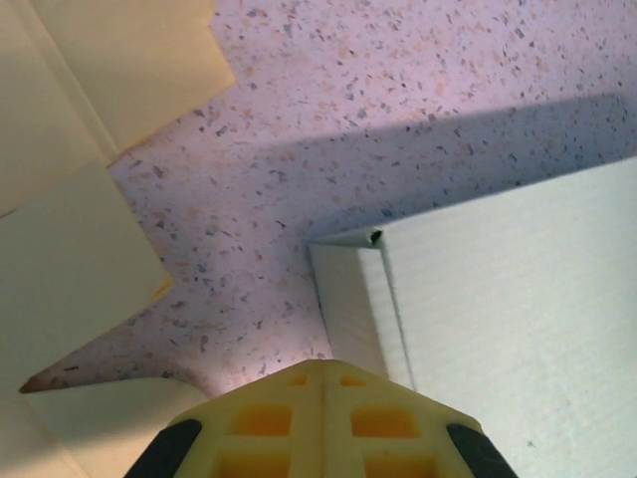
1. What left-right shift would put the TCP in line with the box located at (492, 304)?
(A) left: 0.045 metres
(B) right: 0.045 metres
B
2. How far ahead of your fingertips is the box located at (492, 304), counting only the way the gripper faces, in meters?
0.018 metres.
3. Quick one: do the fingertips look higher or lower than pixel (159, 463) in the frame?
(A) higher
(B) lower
A
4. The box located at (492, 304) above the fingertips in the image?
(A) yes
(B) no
A
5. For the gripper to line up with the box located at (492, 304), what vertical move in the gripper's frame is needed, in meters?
Up: 0.010 metres.
